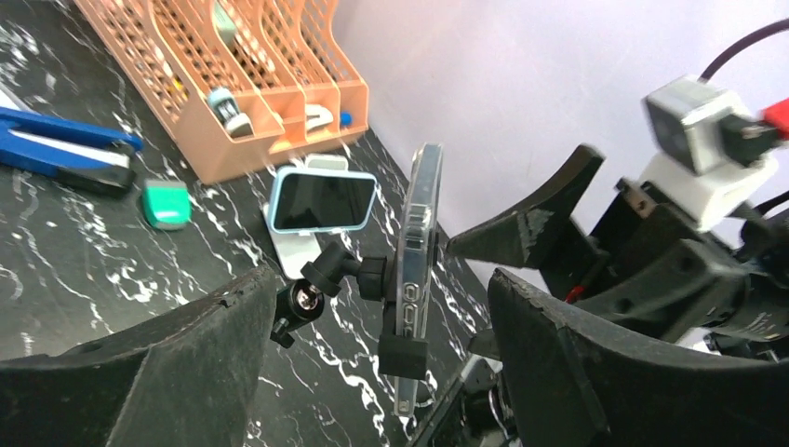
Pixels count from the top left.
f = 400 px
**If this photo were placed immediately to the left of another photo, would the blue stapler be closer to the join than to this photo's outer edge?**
No

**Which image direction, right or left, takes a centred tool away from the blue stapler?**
Right

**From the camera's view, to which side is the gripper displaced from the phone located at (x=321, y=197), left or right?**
Right

